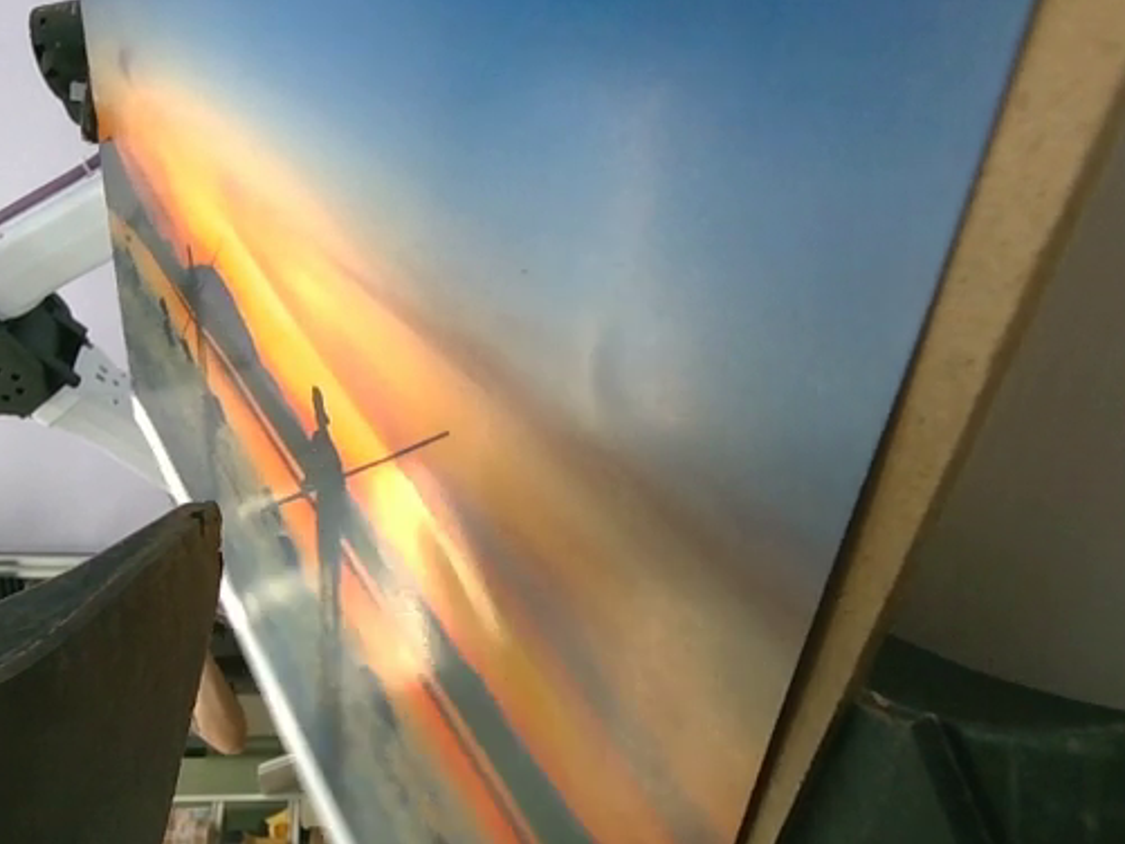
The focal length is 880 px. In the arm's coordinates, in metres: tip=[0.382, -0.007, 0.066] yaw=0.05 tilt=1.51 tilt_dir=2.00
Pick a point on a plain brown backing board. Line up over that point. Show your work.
Plain brown backing board: pixel (1085, 50)
Spot straight below the gripper: (427, 536)
Error right in the picture ≈ 0.113 m
Error up in the picture ≈ 0.005 m
Picture right, in the arm's axes = (cos(yaw), sin(yaw)) = (cos(0.05), sin(0.05)) = (0.999, 0.050)
Picture up, in the arm's axes = (-sin(yaw), cos(yaw)) = (-0.050, 0.999)
Move = error right × picture right + error up × picture up = 0.113 × (0.999, 0.050) + 0.005 × (-0.050, 0.999) = (0.113, 0.011) m
New position = tip + move = (0.382, -0.007) + (0.113, 0.011) = (0.495, 0.004) m
Length of the move = √(0.113² + 0.011²) = 0.114 m
Lined up before the move (within 0.02 m)? 0.114 ≥ 0.02, so no
